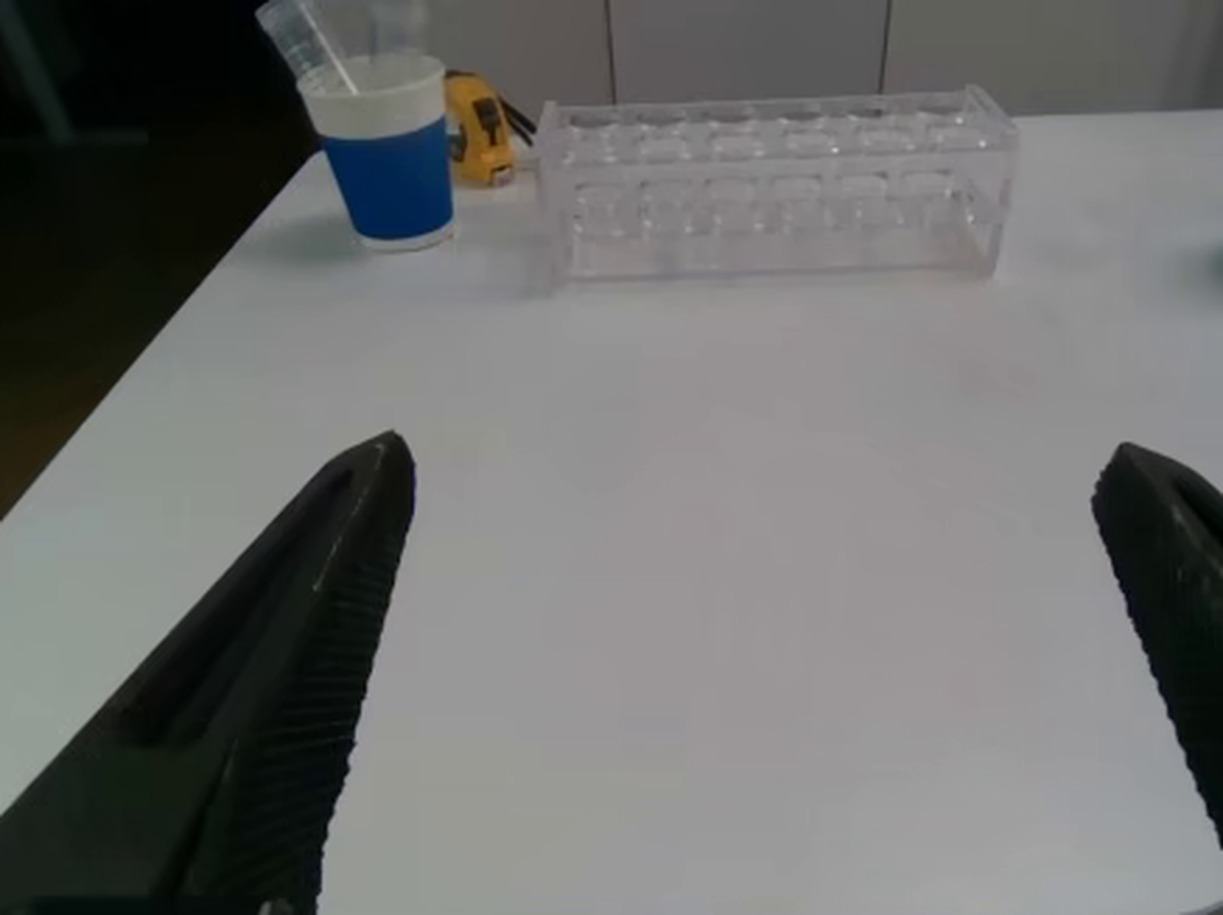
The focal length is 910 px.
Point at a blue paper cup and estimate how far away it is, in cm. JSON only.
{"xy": [379, 121], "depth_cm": 47.3}
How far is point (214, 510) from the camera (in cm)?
35.3
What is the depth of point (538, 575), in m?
0.32
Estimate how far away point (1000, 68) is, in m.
1.19
